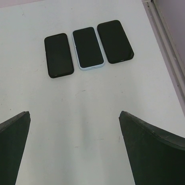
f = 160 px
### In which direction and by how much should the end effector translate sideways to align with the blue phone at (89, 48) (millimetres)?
42 mm right or so.

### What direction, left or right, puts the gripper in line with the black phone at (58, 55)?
Should be left.

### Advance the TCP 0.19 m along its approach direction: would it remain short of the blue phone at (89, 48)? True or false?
True.

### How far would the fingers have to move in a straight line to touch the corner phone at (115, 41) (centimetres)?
I'd put it at 38.2 cm.

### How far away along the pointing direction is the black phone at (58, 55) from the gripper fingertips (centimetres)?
31.1 cm ahead.

